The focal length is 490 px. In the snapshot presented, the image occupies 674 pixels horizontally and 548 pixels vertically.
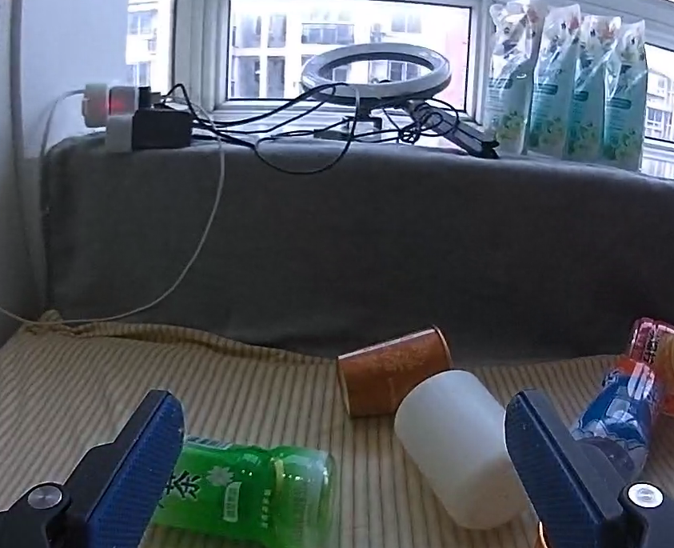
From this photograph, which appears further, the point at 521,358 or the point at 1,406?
the point at 521,358

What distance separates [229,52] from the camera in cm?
116.4

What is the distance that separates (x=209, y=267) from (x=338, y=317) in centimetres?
14.6

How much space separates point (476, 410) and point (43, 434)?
13.11 inches

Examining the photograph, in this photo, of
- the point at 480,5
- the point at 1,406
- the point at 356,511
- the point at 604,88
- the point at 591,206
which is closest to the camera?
the point at 356,511

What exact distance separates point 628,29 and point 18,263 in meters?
0.890

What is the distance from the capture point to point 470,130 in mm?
531

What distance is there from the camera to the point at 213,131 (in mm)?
513

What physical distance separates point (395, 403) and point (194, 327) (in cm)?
25.6

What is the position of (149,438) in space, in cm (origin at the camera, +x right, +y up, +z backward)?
(-4.0, -3.5, -9.6)

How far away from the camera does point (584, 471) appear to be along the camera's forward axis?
7.8cm

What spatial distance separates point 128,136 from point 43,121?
0.526 ft

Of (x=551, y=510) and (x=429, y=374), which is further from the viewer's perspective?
(x=429, y=374)

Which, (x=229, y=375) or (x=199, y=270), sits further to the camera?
(x=199, y=270)

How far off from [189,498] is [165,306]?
30.4cm

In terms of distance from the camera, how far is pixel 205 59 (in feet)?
3.685

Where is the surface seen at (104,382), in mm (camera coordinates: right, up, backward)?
(-216, -101, -414)

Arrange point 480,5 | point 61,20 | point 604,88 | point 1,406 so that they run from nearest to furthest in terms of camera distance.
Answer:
point 1,406 < point 61,20 < point 604,88 < point 480,5

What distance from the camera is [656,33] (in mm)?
1038

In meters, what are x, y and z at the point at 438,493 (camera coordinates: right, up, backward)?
(0.063, -0.138, -0.284)

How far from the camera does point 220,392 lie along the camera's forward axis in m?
0.419

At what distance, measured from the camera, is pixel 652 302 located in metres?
0.509

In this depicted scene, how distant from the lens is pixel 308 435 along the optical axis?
374 mm
